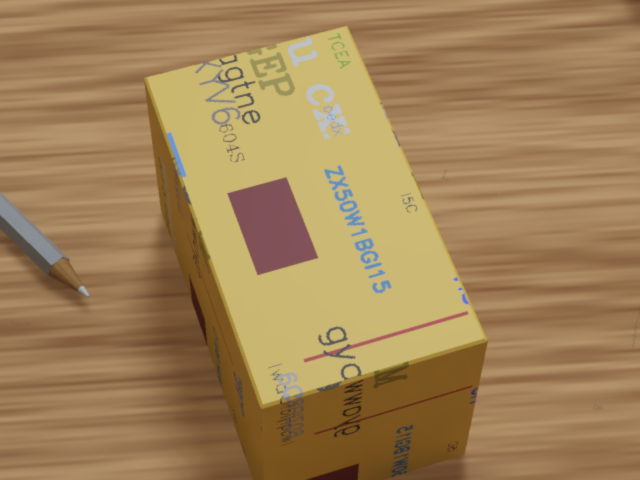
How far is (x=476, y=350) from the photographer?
0.447 meters

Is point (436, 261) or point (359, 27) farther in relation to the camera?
point (359, 27)

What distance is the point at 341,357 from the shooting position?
17.33 inches

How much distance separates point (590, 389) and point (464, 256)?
62 mm

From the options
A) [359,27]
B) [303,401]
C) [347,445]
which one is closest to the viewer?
[303,401]

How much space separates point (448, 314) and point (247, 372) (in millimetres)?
57

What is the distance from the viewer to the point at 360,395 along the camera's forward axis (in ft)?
1.463

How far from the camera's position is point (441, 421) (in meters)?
0.479

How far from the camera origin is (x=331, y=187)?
46.9 cm

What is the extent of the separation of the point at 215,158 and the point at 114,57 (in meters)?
0.129

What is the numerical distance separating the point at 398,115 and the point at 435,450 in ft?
0.441

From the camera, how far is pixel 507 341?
0.528 metres

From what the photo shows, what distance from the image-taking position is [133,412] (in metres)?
0.513

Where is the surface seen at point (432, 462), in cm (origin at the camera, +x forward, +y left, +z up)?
(50.3, -3.5, -6.8)

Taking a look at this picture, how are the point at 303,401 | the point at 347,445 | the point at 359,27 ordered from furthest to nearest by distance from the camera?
the point at 359,27 → the point at 347,445 → the point at 303,401

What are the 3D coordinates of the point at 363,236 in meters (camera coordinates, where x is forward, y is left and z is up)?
(0.461, -0.012, 0.001)

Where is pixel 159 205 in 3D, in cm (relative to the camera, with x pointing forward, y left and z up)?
(55.5, 5.4, 1.2)

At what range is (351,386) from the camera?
439 mm

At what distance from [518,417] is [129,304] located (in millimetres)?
131

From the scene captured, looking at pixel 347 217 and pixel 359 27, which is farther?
pixel 359 27

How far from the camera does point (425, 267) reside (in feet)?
1.495

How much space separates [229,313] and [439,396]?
6.5 centimetres
